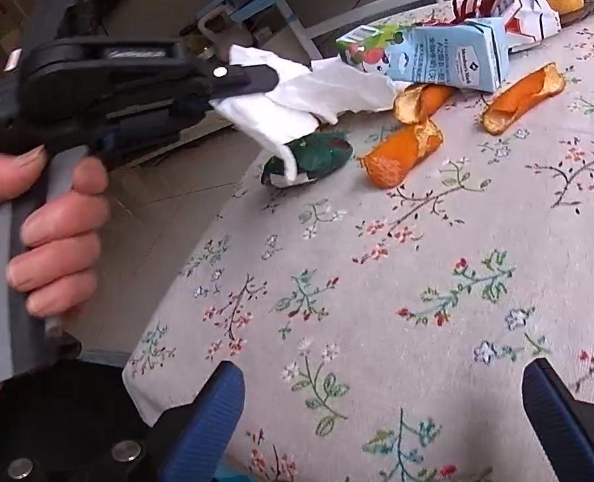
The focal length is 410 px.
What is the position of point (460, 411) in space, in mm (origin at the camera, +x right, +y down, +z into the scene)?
(55, 59, 125)

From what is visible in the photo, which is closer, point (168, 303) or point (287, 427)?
point (287, 427)

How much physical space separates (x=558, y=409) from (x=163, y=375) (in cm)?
22.4

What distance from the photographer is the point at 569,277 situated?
5.17 inches

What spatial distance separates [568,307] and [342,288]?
0.354ft

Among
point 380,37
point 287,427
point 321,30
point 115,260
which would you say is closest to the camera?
point 287,427

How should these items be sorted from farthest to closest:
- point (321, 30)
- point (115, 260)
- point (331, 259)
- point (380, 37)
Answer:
point (115, 260) → point (321, 30) → point (380, 37) → point (331, 259)

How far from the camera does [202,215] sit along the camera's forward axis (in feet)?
5.031

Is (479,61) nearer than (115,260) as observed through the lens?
Yes

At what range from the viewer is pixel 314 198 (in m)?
0.274

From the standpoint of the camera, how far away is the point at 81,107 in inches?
6.27

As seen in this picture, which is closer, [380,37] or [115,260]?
[380,37]

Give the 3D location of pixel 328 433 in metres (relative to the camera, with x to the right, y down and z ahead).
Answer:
(0.010, 0.076, 0.150)

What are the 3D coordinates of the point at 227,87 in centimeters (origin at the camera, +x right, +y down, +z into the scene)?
(-4.1, -8.4, 21.4)

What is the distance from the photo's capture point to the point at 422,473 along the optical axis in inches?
4.62

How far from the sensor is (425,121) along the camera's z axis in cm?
23.5

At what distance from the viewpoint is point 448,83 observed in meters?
0.247

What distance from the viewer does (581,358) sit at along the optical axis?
0.109 m

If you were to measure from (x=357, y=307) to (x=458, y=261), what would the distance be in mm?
51

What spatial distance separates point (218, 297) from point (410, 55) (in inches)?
8.26

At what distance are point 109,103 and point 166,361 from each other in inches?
6.23

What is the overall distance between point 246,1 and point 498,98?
49.59 inches

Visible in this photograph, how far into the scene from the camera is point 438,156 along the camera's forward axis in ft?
0.753
